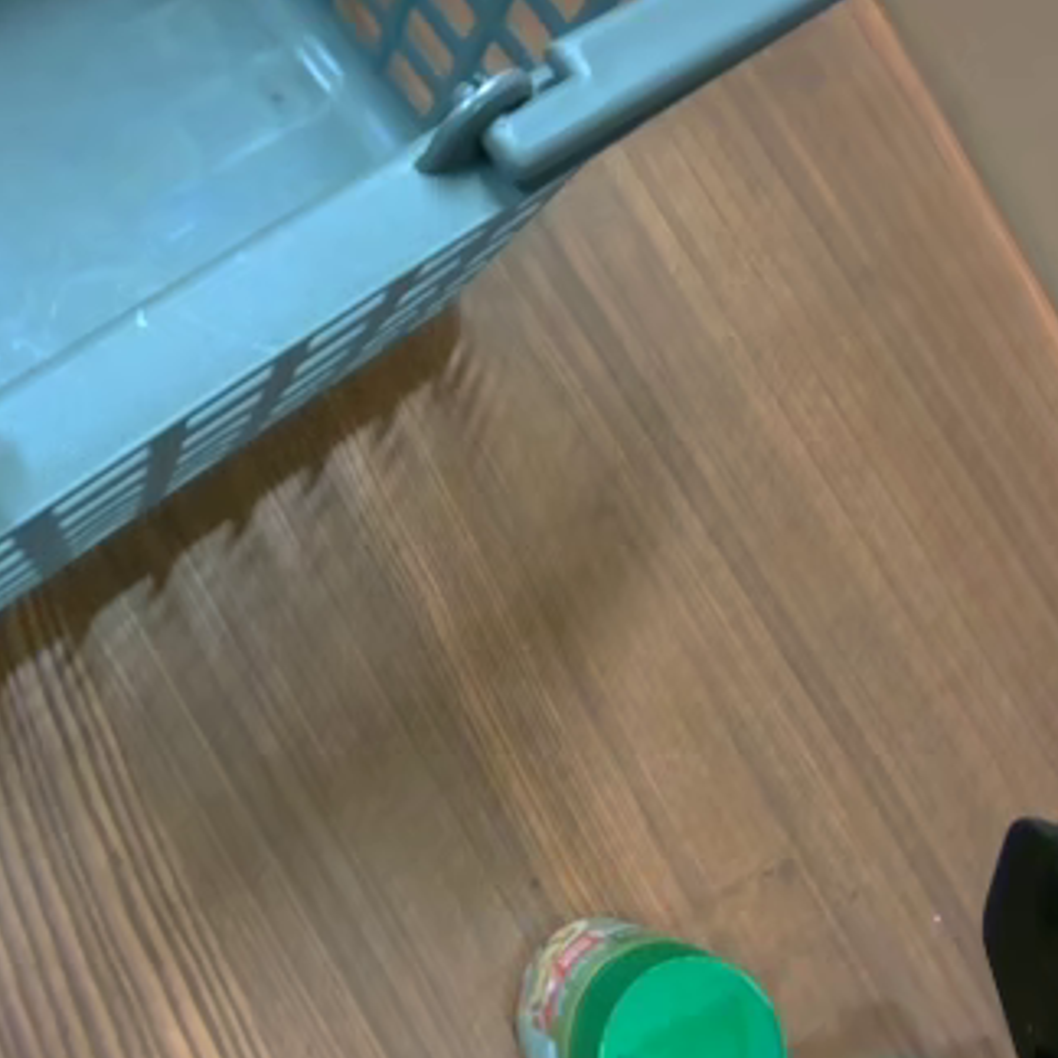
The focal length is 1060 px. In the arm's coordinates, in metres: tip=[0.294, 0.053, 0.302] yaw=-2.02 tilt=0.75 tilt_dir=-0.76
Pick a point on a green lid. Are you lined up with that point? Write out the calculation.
Green lid: at (690, 1043)
Where the gripper would land if it went straight down: (223, 800)
Gap right in the image ~ 0.143 m
Gap up in the image ~ -0.073 m
Image right, in the arm's axes = (cos(yaw), sin(yaw)) = (cos(-2.02), sin(-2.02)) = (-0.434, -0.901)
Image up, in the arm's axes = (-sin(yaw), cos(yaw)) = (0.901, -0.434)
Move = gap right * image right + gap up * image up = 0.143 * (-0.434, -0.901) + (-0.073) * (0.901, -0.434) = (-0.128, -0.097) m
New position = tip + move = (0.294, 0.053) + (-0.128, -0.097) = (0.166, -0.044) m
Length of the move = sqrt((-0.128)**2 + (-0.097)**2) = 0.161 m
Lined up (within 0.02 m)? 0.161 >= 0.02, so no
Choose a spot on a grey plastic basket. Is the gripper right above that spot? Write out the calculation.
Grey plastic basket: at (14, 191)
Where the gripper would land if it went straight down: (223, 800)
Gap right in the image ~ -0.092 m
Gap up in the image ~ 0.218 m
Image right, in the arm's axes = (cos(yaw), sin(yaw)) = (cos(-2.02), sin(-2.02)) = (-0.434, -0.901)
Image up, in the arm's axes = (-sin(yaw), cos(yaw)) = (0.901, -0.434)
Move = gap right * image right + gap up * image up = -0.092 * (-0.434, -0.901) + 0.218 * (0.901, -0.434) = (0.236, -0.012) m
New position = tip + move = (0.294, 0.053) + (0.236, -0.012) = (0.530, 0.041) m
Length of the move = sqrt(0.236**2 + (-0.012)**2) = 0.236 m
Lined up (within 0.02 m)? 0.236 >= 0.02, so no
